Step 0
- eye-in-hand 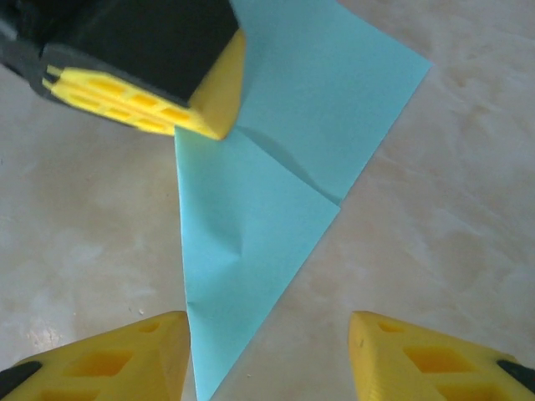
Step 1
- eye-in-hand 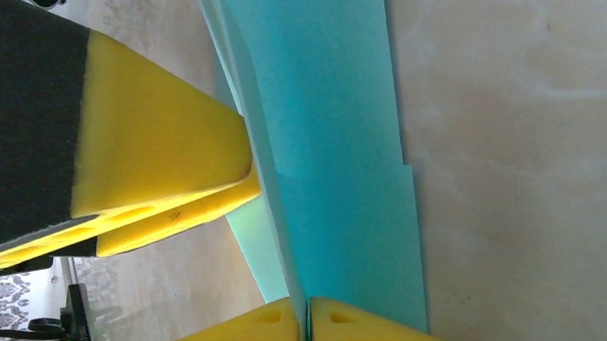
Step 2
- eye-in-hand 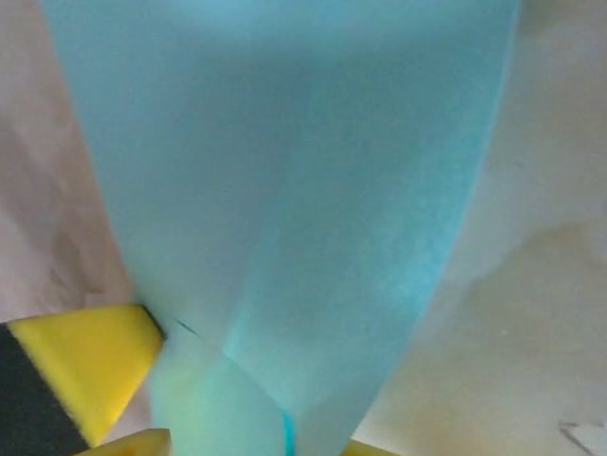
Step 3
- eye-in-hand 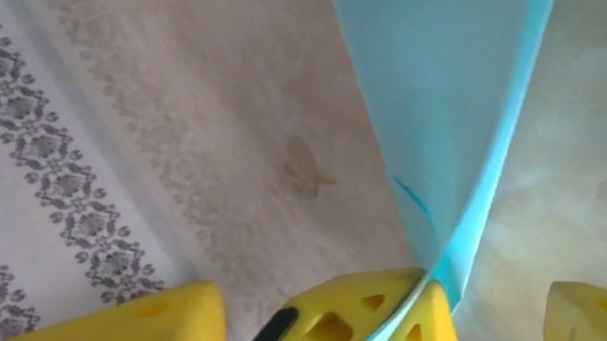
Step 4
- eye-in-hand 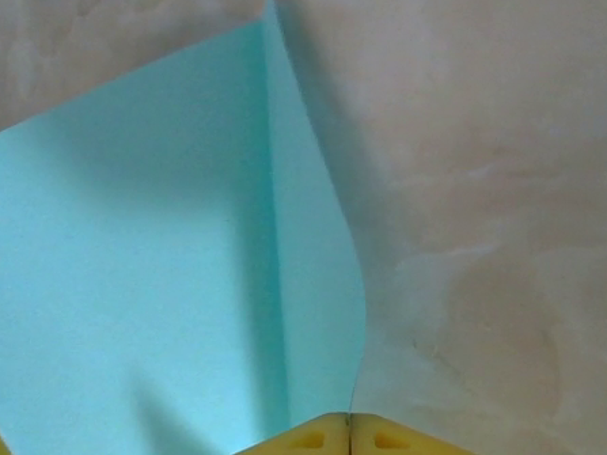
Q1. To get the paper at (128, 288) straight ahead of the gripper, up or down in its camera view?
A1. up

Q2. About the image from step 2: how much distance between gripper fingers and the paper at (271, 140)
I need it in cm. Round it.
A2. 6

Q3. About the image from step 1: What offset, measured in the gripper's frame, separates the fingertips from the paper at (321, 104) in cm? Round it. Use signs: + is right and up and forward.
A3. (0, 4, 3)

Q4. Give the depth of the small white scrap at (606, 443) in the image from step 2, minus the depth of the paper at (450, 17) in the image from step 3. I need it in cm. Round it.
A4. -5

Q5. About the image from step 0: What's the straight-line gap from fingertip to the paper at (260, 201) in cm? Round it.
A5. 7

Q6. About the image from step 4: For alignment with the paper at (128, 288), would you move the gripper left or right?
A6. left

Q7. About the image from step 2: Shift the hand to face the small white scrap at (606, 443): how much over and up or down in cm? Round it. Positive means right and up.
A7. (5, 2)

